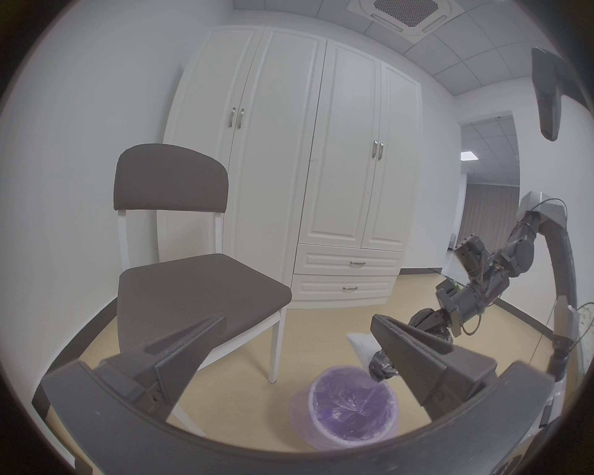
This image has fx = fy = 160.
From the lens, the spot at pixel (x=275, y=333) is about 431mm away.
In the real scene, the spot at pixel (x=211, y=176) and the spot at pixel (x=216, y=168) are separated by 39mm, point to point.
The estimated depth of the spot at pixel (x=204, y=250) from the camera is 794mm.
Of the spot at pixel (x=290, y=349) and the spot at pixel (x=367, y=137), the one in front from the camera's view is the spot at pixel (x=290, y=349).
